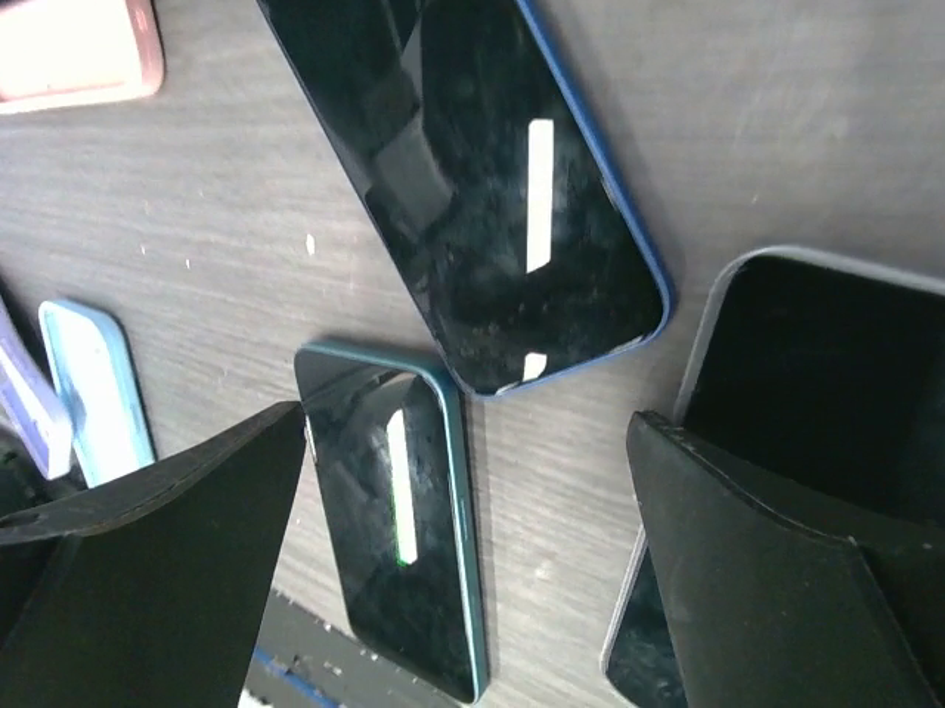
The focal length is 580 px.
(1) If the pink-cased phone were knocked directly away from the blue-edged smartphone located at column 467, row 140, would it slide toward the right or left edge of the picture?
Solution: Left.
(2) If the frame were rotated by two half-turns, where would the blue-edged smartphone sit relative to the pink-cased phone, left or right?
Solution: Right.
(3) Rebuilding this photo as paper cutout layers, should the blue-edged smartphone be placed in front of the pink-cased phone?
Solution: Yes.
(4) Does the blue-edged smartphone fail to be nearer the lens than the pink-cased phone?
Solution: No.
